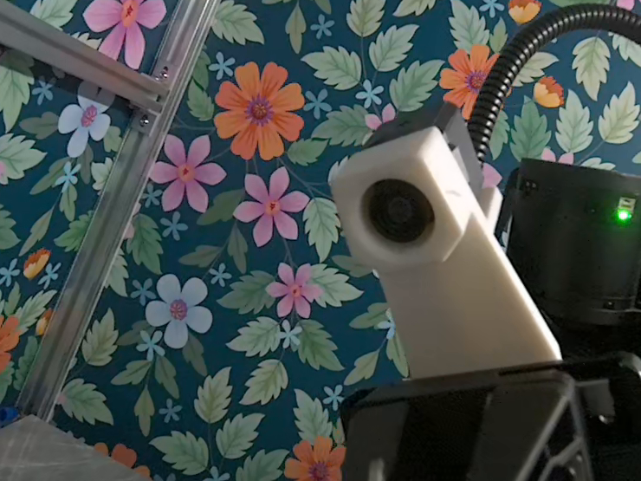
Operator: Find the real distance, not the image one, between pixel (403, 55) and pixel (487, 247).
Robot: 59.8 centimeters.
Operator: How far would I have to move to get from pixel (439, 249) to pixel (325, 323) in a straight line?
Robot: 58.7 centimeters.
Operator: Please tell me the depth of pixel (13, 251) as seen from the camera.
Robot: 65.7 centimeters.
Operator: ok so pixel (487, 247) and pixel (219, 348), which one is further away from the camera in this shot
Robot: Pixel (219, 348).
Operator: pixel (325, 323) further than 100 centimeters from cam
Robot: No.
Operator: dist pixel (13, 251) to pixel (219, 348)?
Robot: 25.7 centimeters.
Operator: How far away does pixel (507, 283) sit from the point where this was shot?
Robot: 17.3 centimeters.
